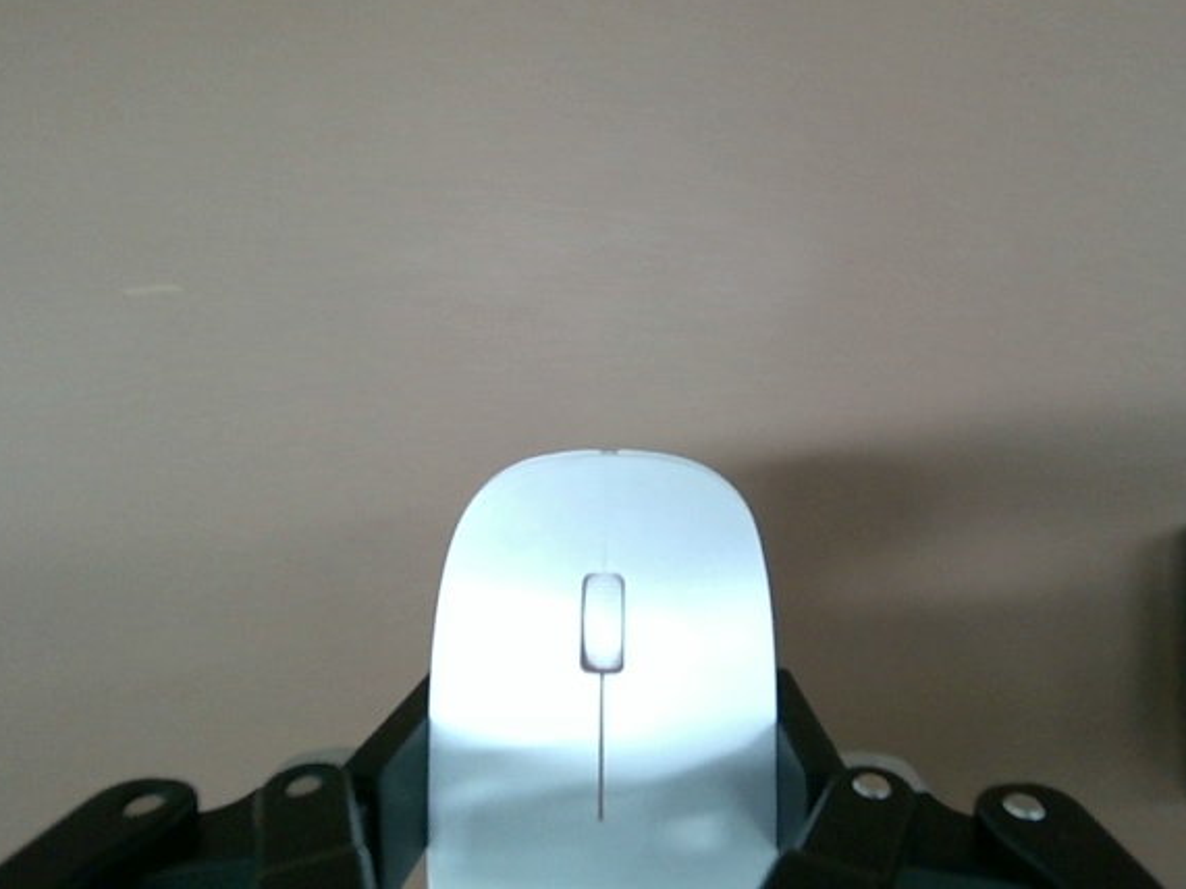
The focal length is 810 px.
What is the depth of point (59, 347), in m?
0.273
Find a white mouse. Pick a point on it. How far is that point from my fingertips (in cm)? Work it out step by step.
Where the fingertips would meet: pixel (610, 703), depth ≈ 16.4 cm
White mouse: pixel (601, 692), depth ≈ 13.3 cm
Forward = object depth − fingertip depth = 13.3 − 16.4 = -3.1 cm
Right of the fingertips ≈ 0.0 cm
Down from the fingertips ≈ -1.4 cm
Total distance = √(forward² + right² + down²) = √((-3.1)² + 0.0² + (-1.4)²) = 3.4 cm
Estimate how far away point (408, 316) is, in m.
0.260
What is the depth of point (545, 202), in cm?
25.4
